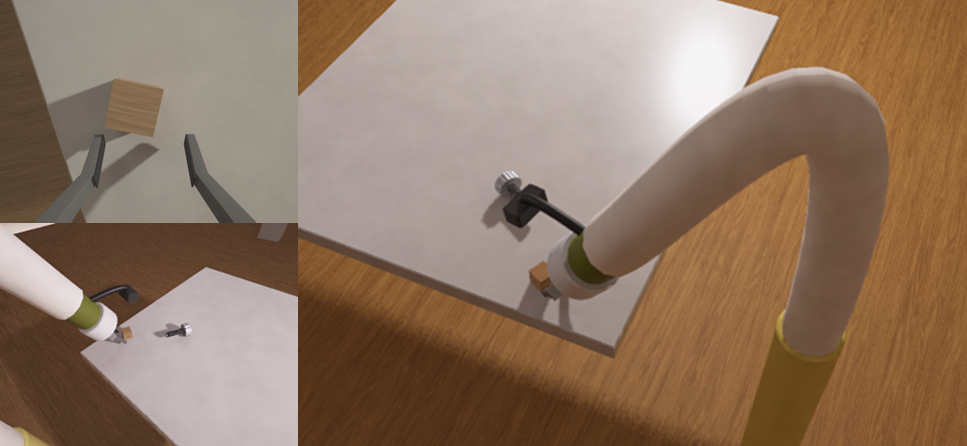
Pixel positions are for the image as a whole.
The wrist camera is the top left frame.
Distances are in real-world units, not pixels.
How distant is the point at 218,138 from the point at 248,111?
2.6cm

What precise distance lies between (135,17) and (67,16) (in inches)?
1.57

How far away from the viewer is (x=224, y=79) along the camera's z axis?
130mm

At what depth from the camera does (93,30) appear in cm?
12.2

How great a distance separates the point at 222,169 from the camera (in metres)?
0.141

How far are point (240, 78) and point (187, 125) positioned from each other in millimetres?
45

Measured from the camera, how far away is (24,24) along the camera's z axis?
121 millimetres

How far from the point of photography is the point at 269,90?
0.434 ft

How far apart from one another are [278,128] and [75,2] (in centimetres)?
15.0

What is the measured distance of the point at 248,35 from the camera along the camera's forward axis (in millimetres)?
126

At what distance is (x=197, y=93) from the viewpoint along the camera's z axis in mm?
131

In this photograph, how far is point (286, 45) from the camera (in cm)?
12.8

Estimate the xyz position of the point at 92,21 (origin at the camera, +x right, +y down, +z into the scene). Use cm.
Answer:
(-3.3, -5.3, 12.2)

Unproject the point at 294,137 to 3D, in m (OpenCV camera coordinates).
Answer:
(0.098, 0.017, 0.139)

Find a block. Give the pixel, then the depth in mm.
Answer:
[133, 107], 105 mm
